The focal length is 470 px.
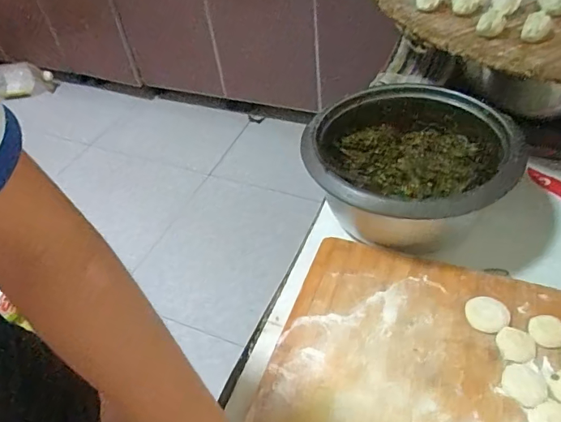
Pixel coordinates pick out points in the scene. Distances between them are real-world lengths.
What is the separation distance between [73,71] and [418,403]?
2.34 m

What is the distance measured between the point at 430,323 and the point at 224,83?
5.541 ft

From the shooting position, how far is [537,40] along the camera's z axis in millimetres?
560

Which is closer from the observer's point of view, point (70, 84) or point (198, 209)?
point (198, 209)

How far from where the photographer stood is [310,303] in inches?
20.64

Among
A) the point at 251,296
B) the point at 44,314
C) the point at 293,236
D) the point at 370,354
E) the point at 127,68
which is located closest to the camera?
the point at 44,314

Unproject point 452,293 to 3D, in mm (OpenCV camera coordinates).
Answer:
(189, 90, 513)

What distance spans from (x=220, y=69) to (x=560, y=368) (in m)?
1.81

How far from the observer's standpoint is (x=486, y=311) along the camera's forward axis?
48.7 cm

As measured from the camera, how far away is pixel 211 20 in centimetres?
181.6

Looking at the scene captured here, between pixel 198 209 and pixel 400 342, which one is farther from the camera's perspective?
pixel 198 209

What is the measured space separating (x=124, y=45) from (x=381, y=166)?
1801mm

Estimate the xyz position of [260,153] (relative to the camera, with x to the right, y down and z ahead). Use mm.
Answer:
(-79, -226, 1853)

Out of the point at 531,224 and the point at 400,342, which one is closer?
the point at 400,342

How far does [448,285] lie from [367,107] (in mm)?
274

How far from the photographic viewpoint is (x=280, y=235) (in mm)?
1611

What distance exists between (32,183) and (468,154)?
0.52 meters

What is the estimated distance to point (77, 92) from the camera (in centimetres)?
237.4

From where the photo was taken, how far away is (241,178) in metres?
1.80

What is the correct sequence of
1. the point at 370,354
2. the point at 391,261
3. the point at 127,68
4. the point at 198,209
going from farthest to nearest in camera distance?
the point at 127,68 → the point at 198,209 → the point at 391,261 → the point at 370,354

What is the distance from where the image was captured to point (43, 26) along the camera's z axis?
7.221ft

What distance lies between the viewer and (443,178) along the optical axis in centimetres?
59.9

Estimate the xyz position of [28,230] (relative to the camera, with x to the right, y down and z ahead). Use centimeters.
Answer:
(-16.4, 1.3, 30.5)
